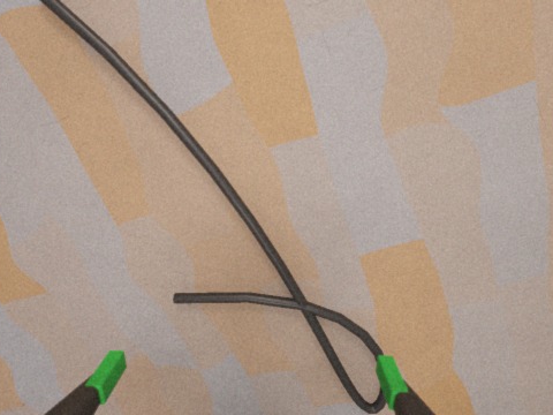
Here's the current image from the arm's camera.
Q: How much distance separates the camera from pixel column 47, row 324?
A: 21.0cm
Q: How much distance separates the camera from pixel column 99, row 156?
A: 17.1cm
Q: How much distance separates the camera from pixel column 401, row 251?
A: 18.0cm
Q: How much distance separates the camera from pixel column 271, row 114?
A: 15.9cm
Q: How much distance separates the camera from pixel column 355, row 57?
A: 14.9cm
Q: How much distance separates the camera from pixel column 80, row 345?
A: 21.4cm
